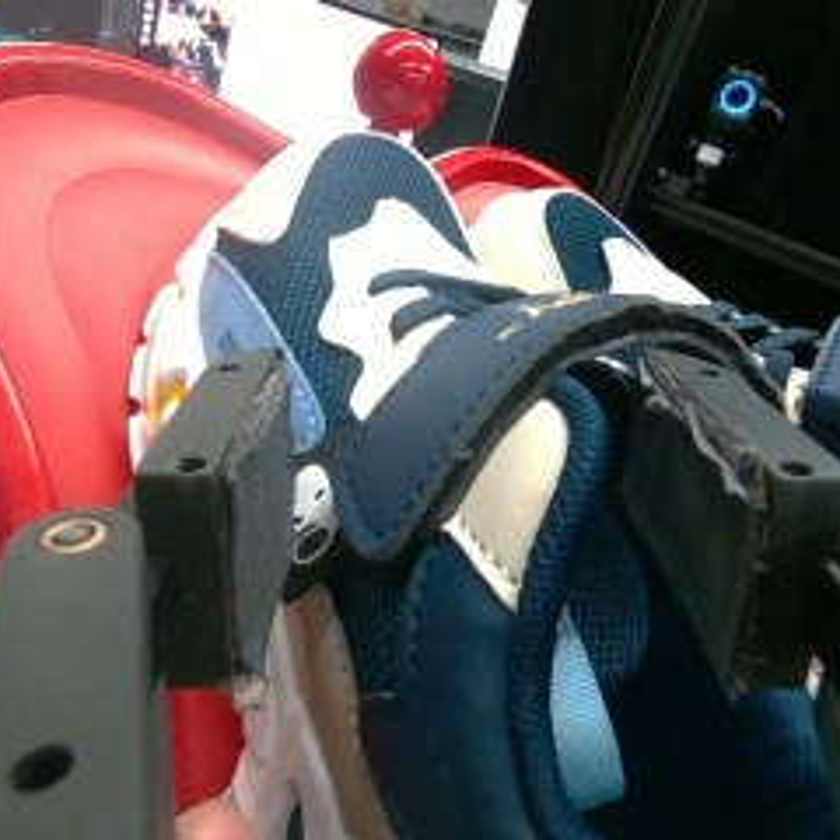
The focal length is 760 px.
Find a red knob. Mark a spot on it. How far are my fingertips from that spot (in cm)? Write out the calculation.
Where the fingertips would meet: pixel (480, 433), depth ~ 11.2 cm
Red knob: pixel (400, 82), depth ~ 24.8 cm
Forward = object depth - fingertip depth = 24.8 - 11.2 = 13.6 cm
Right of the fingertips ~ -1.4 cm
Down from the fingertips ~ -11.3 cm
Distance = sqrt(forward**2 + right**2 + down**2) = sqrt(13.6**2 + (-1.4)**2 + (-11.3)**2) = 17.7 cm
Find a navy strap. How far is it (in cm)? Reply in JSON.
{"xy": [495, 383], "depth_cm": 8.9}
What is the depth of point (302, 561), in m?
0.104
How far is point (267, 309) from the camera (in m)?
0.156
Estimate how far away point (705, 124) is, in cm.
135.2
